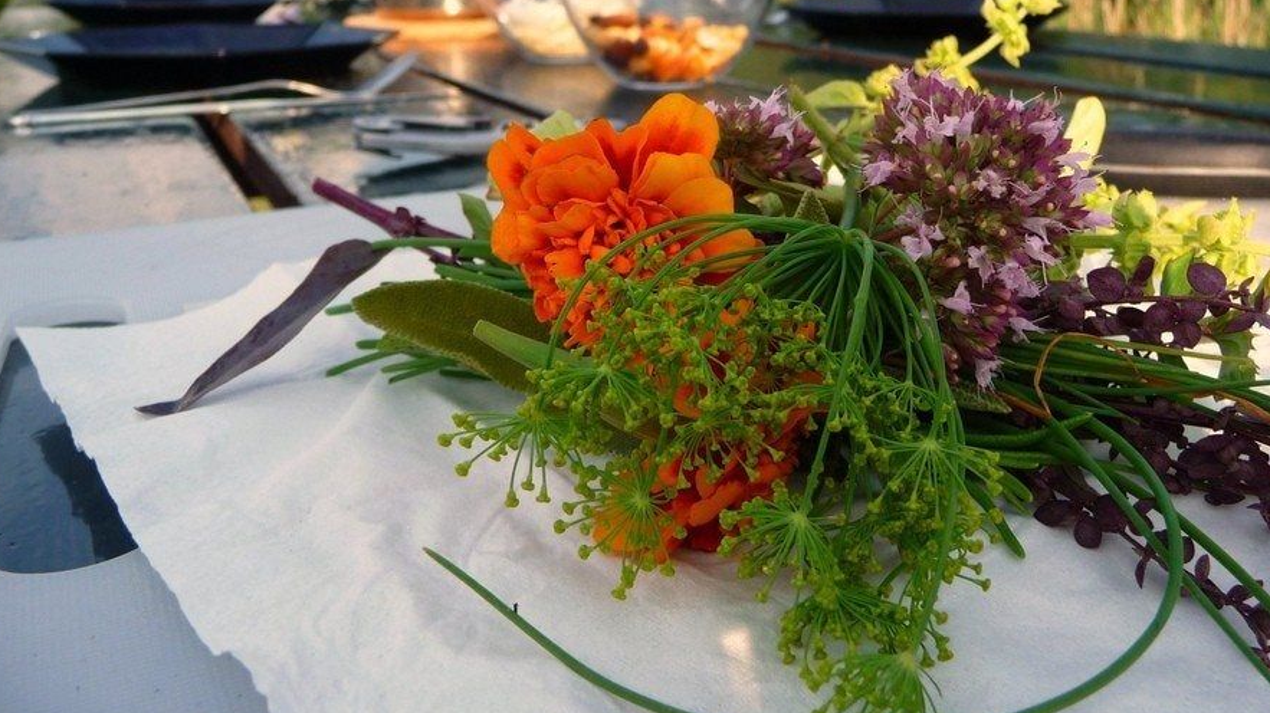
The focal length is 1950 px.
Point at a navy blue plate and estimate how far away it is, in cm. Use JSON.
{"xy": [193, 53], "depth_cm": 130.8}
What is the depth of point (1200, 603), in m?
0.76
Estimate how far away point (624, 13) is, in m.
1.32
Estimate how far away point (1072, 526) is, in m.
0.79
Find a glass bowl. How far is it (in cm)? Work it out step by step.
Pixel: (668, 22)
Edges: (576, 25), (764, 13)
Span in the image = √((764 − 576)² + (25 − 13)²) = 188 px
Physical span ≈ 12.8 cm
Depth = focal length × physical span / span in the image = 1950 × 12.8 / 188 = 132.8 cm
